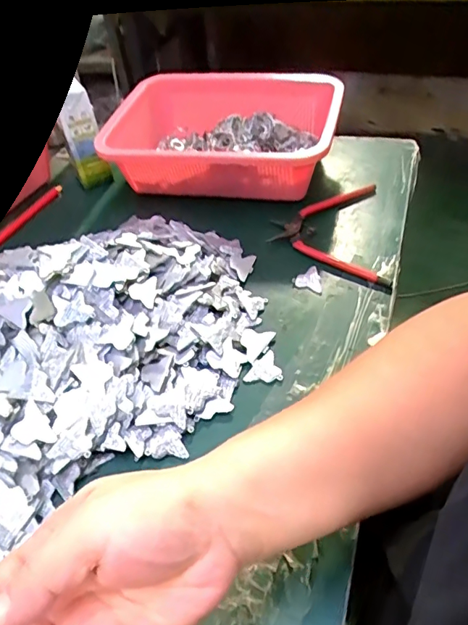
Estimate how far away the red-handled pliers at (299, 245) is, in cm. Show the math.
Edges: (272, 220), (390, 289)
Physical size across the view ≈ 14.1 cm
Size in pixels = √((390 - 272)² + (289 - 220)²) = 137 px
Focal length ≈ 490 px
Depth = focal length · physical size / size in pixels = 490 · 14.1 / 137 = 50.4 cm
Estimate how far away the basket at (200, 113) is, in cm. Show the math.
Edges: (97, 133), (333, 138)
Physical size across the view ≈ 28.3 cm
Size in pixels = √((333 - 97)² + (138 - 133)²) = 236 px
Depth = focal length · physical size / size in pixels = 490 · 28.3 / 236 = 58.8 cm
